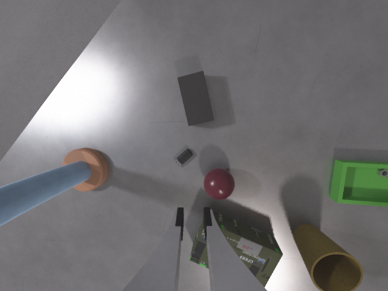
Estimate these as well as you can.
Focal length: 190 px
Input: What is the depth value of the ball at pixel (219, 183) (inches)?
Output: 12.3
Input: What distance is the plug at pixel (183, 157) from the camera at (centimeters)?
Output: 36.0
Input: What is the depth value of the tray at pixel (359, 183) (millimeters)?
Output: 335
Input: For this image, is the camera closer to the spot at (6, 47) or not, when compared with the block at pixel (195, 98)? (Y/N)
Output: N
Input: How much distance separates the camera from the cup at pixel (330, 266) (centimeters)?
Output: 31.5
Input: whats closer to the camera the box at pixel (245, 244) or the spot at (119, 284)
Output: box at pixel (245, 244)
